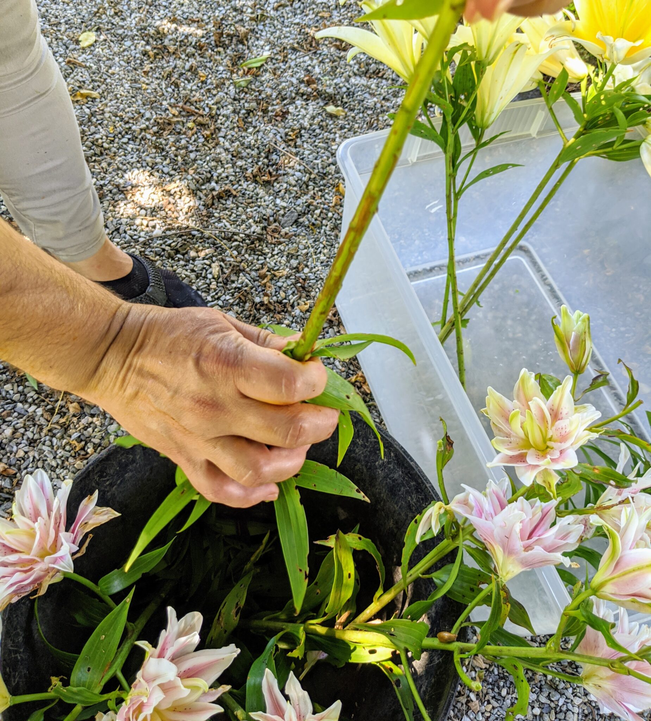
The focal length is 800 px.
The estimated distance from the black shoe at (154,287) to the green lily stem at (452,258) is 56.1 cm.
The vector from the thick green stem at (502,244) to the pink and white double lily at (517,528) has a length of 45.4 cm.
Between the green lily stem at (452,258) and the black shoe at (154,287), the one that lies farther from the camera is the black shoe.
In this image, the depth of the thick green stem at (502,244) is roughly 99.7 cm.
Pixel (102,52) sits 174.4 cm from the camera.
